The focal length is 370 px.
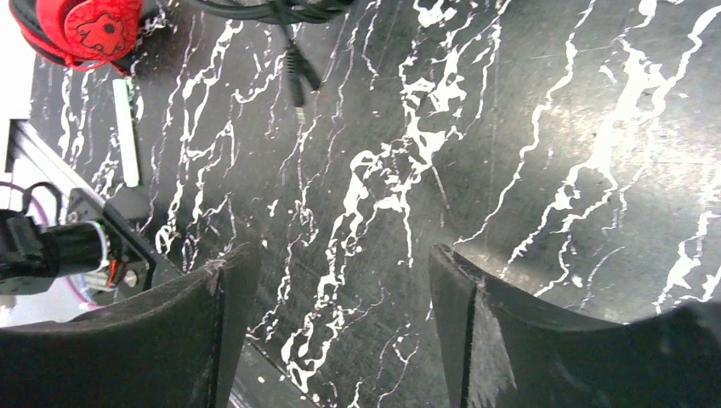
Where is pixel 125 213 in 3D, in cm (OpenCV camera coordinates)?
(-28.9, 0.7, 44.8)

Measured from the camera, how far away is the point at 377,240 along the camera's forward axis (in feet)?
0.906

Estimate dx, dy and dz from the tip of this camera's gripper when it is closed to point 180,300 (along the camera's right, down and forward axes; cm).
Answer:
(-3.5, 0.4, -6.3)

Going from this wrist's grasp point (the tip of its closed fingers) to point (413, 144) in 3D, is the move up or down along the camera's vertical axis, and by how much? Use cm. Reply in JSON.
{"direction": "up", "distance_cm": 6.1}

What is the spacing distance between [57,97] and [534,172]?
623mm

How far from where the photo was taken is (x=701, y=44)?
0.584ft

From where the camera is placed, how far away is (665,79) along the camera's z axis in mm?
186

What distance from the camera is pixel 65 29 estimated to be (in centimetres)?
34.4

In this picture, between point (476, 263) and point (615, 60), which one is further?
point (476, 263)

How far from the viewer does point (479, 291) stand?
0.092 metres

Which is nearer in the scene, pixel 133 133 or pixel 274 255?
pixel 274 255

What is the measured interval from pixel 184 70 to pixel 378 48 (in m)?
0.223

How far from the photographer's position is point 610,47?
19.6cm

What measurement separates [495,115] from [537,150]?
0.110ft

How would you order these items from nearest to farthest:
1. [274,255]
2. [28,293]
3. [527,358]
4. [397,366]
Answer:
[527,358], [397,366], [274,255], [28,293]

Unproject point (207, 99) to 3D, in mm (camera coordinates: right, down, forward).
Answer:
(-150, -105, 357)

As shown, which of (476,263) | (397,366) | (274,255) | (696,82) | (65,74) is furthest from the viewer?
(65,74)

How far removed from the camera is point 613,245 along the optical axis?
0.664 ft

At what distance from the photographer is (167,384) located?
79mm

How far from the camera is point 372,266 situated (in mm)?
280

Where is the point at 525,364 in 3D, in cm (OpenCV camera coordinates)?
(2.9, 2.8, 6.5)

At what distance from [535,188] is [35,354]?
8.99 inches

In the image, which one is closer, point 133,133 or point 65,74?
point 133,133

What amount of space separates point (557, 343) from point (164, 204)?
0.430 m

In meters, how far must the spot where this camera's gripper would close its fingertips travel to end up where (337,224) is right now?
0.145

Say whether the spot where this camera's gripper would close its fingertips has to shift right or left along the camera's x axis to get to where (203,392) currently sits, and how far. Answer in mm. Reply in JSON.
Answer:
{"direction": "left", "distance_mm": 33}

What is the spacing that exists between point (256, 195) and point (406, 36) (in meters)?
0.185
